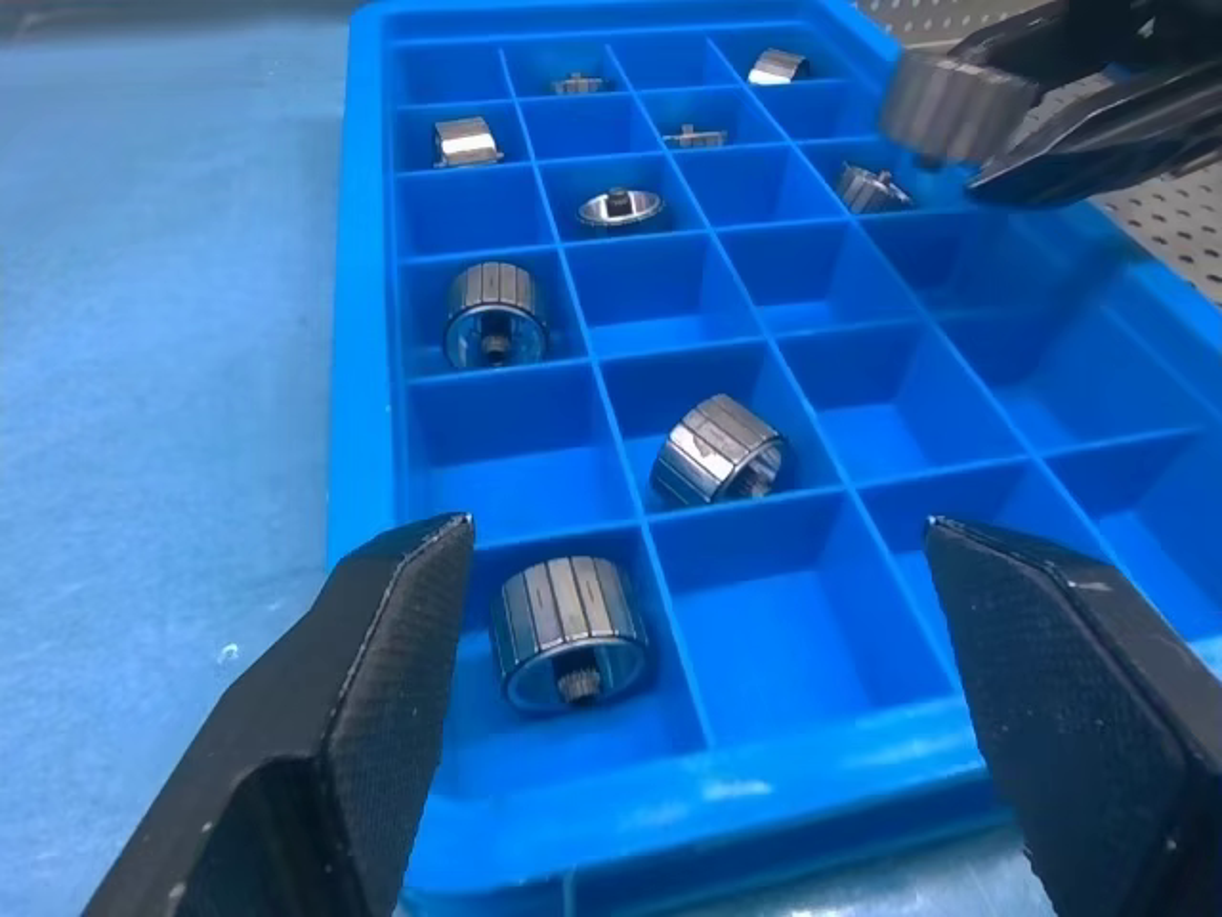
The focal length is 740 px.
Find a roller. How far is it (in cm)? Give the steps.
Pixel: (564, 629)
Opposite edges: (550, 558), (584, 705)
Size in the image = sqrt((584 - 550)^2 + (705 - 558)^2) = 151 px
True size ≈ 3.4 cm
Depth = focal length * true size / size in the image = 740 * 3.4 / 151 = 16.7 cm
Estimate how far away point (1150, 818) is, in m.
0.061
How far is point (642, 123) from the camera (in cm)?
31.4
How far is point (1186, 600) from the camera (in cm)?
19.5
